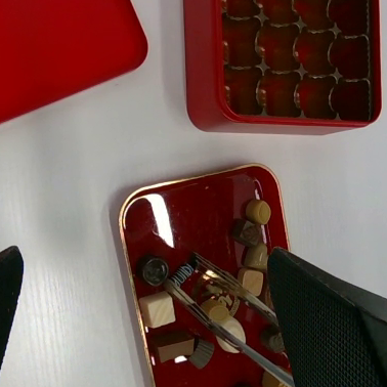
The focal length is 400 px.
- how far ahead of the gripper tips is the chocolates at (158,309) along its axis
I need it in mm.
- About 74 millimeters
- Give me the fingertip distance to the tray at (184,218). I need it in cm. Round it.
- About 22 centimeters
